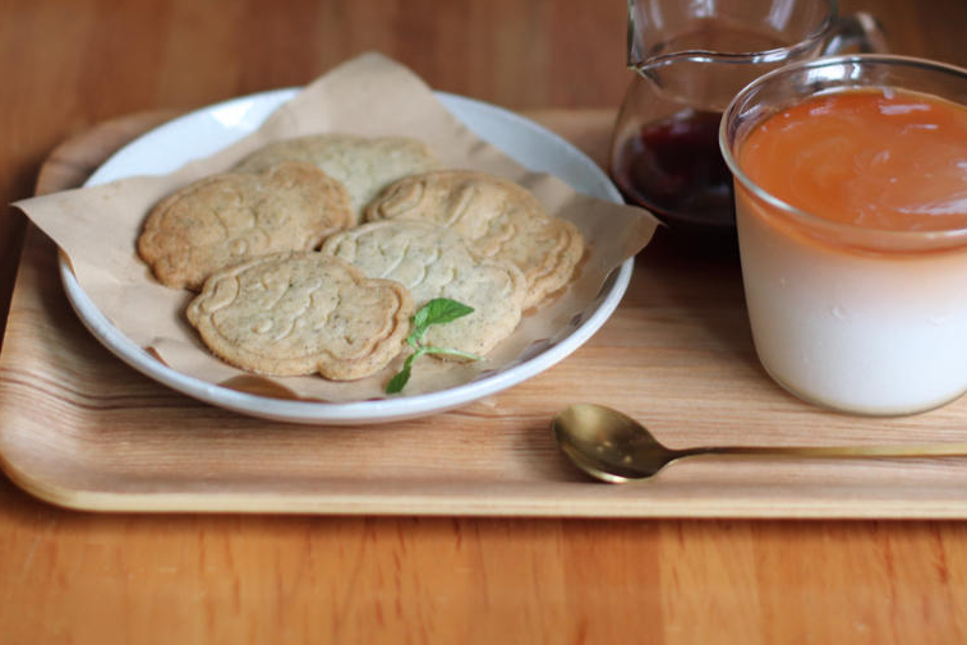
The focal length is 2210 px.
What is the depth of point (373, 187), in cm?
66.4
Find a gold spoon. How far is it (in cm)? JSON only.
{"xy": [647, 456], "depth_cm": 58.4}
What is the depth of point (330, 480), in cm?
57.0
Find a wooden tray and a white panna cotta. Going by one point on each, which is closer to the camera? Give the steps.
Wooden tray: at (627, 368), depth ≈ 62.2 cm
White panna cotta: at (882, 245), depth ≈ 56.0 cm
Depths: 56.0 < 62.2
Answer: white panna cotta
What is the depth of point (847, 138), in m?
0.597
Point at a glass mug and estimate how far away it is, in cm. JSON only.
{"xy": [898, 279], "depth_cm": 56.4}
